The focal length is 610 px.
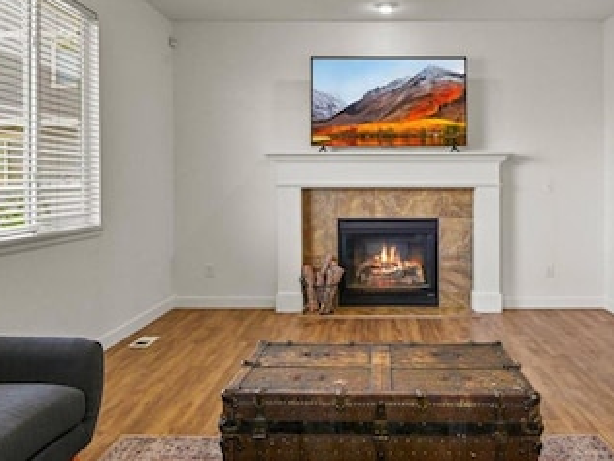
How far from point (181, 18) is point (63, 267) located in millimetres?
2761

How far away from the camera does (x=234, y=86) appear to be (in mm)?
5739

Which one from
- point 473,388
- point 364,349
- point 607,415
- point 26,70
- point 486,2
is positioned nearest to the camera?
point 473,388

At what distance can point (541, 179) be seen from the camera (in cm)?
550

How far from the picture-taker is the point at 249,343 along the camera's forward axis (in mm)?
4617

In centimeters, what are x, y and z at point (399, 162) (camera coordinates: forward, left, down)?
(548, -85, -62)

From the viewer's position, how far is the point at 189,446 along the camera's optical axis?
2827 mm

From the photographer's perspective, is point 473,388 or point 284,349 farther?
point 284,349

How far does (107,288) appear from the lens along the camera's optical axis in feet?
14.8

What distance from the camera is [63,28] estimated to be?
155 inches

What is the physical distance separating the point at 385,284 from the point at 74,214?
275 centimetres

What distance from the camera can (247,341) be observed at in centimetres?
467

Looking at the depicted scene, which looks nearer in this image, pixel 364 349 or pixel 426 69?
pixel 364 349

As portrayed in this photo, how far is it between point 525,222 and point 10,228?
4.15m

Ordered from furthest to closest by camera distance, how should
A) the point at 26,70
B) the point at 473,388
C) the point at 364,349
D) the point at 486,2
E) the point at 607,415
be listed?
the point at 486,2 > the point at 26,70 > the point at 607,415 > the point at 364,349 > the point at 473,388

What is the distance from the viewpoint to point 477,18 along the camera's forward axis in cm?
532

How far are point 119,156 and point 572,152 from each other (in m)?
3.91

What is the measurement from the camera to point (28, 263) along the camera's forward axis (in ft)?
11.6

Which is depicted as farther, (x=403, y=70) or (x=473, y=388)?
(x=403, y=70)

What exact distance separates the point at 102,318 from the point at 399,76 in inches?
124

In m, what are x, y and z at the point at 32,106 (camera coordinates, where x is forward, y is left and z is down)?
(3.66, 1.53, -0.71)

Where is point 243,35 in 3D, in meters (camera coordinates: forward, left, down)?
(5.70, 0.56, -1.80)

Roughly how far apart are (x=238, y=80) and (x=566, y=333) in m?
3.61
